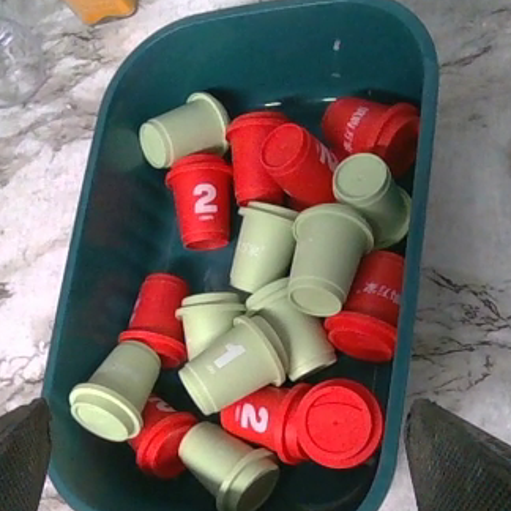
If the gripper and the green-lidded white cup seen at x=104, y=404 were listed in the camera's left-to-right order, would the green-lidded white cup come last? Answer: No
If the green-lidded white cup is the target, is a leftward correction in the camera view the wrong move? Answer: No
